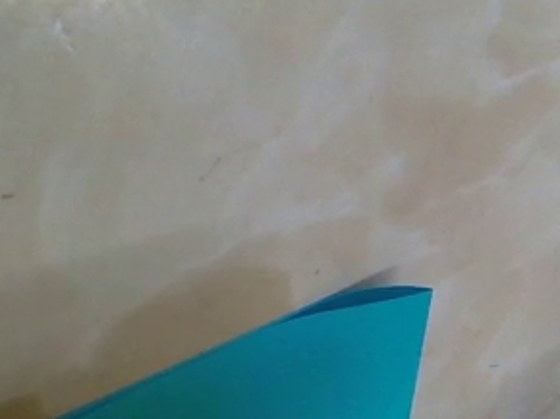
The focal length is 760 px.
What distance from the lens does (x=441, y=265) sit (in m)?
0.107

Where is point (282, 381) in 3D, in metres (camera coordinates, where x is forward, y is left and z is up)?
(0.088, 0.000, -0.020)

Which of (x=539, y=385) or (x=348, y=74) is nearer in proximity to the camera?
(x=348, y=74)

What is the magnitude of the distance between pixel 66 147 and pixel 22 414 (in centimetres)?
2.4

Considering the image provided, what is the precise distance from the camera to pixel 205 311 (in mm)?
77

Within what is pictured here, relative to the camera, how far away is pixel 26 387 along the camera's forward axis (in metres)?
0.065

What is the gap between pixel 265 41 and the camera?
0.071 m

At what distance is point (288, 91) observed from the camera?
0.075 m

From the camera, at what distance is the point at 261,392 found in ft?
0.284

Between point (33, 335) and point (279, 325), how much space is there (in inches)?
1.17

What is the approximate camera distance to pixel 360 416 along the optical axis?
103 millimetres

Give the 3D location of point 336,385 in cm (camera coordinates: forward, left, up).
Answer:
(9.6, -0.7, -2.2)

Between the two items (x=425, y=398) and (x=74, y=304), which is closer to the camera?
(x=74, y=304)

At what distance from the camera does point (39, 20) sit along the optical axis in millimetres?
55

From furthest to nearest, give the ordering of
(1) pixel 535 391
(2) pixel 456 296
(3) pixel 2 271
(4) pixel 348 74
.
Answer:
1. (1) pixel 535 391
2. (2) pixel 456 296
3. (4) pixel 348 74
4. (3) pixel 2 271

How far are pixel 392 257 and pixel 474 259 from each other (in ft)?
0.067

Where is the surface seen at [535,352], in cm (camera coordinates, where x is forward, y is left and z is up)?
(14.2, -4.8, -2.7)

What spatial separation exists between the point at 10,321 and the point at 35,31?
0.077ft

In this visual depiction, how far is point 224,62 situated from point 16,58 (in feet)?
0.065

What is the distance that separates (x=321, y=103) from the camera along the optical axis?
0.079 m

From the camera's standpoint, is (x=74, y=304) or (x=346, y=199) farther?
(x=346, y=199)

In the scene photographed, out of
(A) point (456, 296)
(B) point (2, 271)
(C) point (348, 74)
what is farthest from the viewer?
(A) point (456, 296)
